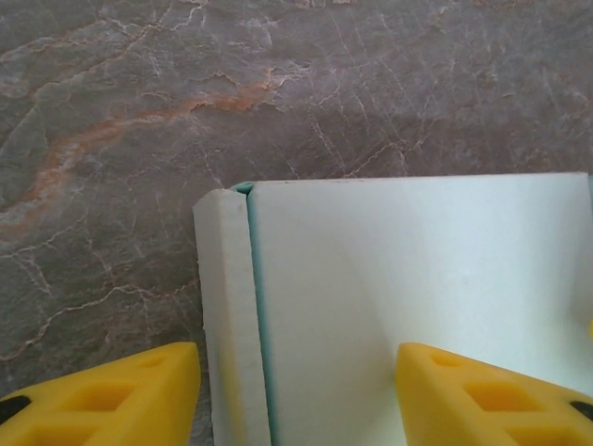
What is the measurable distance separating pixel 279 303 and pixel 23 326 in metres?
0.068

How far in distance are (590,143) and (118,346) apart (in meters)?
0.279

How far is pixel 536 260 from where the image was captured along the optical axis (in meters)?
0.127

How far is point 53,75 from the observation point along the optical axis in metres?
0.104

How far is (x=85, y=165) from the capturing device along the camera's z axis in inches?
4.15

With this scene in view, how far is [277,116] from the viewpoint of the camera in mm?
135

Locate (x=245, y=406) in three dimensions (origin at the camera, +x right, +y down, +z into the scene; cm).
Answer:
(-1.1, 4.1, 8.2)

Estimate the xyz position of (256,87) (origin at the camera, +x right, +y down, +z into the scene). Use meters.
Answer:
(-0.014, -0.048, 0.132)

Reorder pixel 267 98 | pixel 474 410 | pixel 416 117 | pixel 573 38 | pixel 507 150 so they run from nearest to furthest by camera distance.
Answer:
pixel 474 410 → pixel 267 98 → pixel 416 117 → pixel 507 150 → pixel 573 38

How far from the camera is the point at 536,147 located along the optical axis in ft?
0.671

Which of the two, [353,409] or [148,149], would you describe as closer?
[353,409]

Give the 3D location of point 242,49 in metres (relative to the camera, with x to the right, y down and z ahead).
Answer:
(-0.019, -0.062, 0.131)

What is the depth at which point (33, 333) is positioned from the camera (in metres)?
0.096

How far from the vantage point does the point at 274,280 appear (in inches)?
3.50

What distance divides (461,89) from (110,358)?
0.612 ft

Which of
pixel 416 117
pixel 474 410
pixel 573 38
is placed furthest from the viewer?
pixel 573 38

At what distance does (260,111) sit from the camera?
13.2cm

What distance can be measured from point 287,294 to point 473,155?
5.37 inches

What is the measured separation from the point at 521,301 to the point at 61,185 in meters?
0.146

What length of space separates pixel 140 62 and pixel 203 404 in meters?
0.108

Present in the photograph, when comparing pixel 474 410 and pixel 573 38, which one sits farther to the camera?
pixel 573 38

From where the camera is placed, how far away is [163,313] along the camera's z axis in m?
0.111

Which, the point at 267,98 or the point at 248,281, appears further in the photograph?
the point at 267,98
